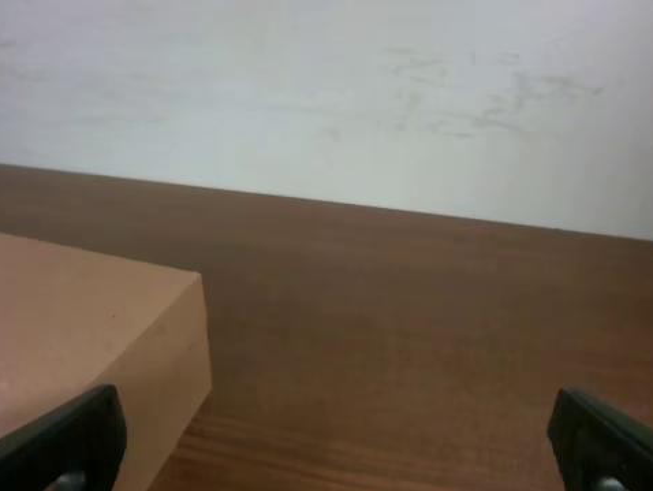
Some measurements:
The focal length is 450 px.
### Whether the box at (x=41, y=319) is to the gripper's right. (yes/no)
No.

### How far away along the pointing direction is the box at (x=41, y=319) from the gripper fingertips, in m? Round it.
0.11

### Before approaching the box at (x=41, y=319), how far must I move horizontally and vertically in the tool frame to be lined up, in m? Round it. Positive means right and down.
[-0.15, 0.05]

